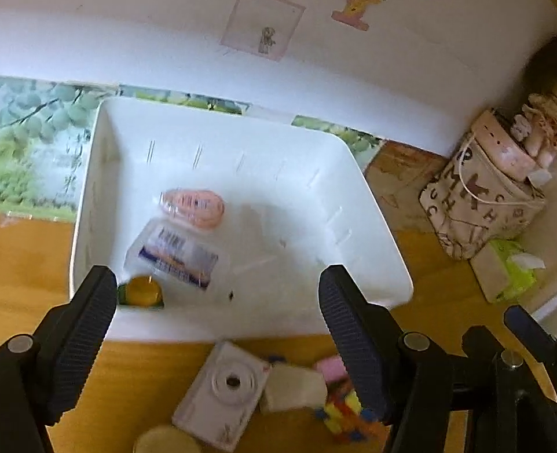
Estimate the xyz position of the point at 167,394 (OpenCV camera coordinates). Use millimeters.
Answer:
(-87, 145, 268)

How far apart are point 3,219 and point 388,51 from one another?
47.3 cm

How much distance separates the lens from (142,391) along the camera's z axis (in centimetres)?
25.9

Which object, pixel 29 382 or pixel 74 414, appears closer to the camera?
pixel 29 382

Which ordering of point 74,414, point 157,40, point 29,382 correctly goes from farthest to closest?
1. point 157,40
2. point 74,414
3. point 29,382

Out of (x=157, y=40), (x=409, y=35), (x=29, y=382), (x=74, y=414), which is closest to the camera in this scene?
(x=29, y=382)

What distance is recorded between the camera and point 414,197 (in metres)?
0.621

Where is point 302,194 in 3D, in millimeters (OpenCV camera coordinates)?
(34, -44, 497)

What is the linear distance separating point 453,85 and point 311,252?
316 mm

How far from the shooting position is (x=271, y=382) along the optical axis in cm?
29.3

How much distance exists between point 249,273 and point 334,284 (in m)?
0.278

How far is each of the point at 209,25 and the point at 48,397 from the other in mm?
340

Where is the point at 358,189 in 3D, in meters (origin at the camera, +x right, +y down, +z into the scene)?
(0.099, -0.043, 0.427)

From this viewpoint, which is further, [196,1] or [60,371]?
[196,1]

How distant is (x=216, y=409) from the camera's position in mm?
259

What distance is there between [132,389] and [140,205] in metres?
0.199

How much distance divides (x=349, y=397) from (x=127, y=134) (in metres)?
0.358

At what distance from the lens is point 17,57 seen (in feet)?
0.850

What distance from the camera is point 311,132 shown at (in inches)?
17.53

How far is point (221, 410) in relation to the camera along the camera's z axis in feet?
0.853

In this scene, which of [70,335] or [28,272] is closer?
[70,335]

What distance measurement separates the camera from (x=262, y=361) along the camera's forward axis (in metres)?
0.303

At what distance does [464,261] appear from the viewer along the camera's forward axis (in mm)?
579
